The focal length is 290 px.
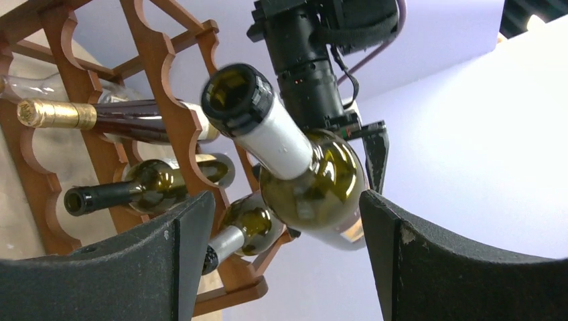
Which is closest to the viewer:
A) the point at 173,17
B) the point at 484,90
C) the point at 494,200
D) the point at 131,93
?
the point at 173,17

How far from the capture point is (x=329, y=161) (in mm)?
188

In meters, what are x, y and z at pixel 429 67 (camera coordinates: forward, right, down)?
(0.853, 0.414, -0.290)

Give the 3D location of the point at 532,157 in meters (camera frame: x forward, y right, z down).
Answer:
(0.682, 0.576, -0.019)

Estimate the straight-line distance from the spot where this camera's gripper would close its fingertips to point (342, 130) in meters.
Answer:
0.12

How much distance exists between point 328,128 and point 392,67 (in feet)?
2.20

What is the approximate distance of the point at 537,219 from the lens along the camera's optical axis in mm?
612

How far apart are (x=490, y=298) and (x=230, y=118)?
0.321 ft

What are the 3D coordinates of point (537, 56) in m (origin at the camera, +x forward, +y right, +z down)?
(0.797, 0.688, -0.302)

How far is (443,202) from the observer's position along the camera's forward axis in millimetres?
696

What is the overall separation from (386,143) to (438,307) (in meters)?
0.19

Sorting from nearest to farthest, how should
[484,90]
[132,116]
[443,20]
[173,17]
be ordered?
[132,116] → [173,17] → [443,20] → [484,90]

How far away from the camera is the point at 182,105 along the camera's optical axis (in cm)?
33.7

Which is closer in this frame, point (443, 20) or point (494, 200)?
point (494, 200)

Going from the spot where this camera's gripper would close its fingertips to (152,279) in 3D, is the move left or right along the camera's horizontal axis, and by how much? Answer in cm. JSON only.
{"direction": "left", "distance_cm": 3.8}

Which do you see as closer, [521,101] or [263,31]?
[263,31]

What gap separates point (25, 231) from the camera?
0.36 meters

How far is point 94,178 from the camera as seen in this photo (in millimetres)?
489

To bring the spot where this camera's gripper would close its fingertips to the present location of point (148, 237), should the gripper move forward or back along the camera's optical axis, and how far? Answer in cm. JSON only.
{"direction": "back", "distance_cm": 6.5}

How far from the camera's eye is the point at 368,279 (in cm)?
64.6

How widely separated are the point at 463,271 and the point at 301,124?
23.0 centimetres

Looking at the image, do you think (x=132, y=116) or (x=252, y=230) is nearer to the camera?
(x=252, y=230)

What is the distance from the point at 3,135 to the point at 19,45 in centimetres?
13.0

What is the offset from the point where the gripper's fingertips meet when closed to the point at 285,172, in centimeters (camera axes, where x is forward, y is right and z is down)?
(1.0, -0.1, -1.1)

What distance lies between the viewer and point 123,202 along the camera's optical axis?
1.120 feet

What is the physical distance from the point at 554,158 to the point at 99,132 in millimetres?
905

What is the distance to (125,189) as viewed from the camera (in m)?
0.34
